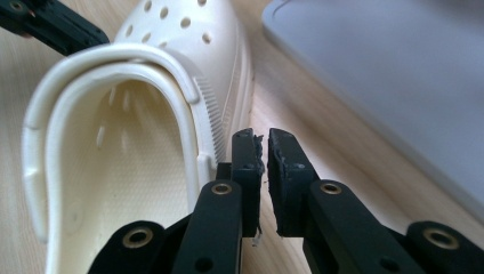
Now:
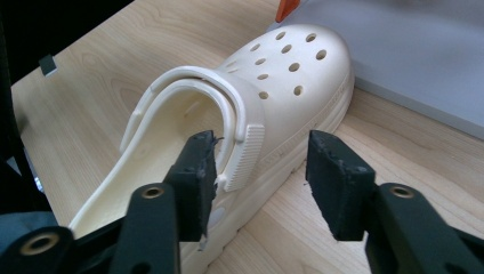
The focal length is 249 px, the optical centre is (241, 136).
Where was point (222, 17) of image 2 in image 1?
out of view
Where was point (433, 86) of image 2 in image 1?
[450, 137]
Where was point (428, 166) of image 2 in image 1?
hidden
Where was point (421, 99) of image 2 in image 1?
[427, 153]
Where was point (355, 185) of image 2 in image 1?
on the gripper
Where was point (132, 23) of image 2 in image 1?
out of view
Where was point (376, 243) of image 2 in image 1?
on the gripper
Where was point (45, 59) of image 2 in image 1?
out of view
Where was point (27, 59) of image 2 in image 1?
out of view
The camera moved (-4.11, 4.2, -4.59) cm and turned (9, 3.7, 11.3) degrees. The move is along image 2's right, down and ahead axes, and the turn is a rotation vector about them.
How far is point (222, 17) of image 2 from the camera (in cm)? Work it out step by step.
In image 1: out of view, so can't triangulate
Depth ~ 33.5 cm
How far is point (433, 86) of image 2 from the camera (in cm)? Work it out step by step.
In image 1: (450, 137)
Lens distortion: small
Without the rotation = (450, 137) rotated by (-9, -3.7, -11.3) degrees = (424, 137)
Shift in y = 137 - 86 = 51 px
Pixels from centre = 137 - 136 = 1 px
Depth = (focal length * move down - pixels from centre * move ahead) / shift = (249 * 4.2 - 1 * (-4.59)) / 51 = (1045.8 - (-4.59)) / 51 = 1050.39 / 51 = 20.6 cm
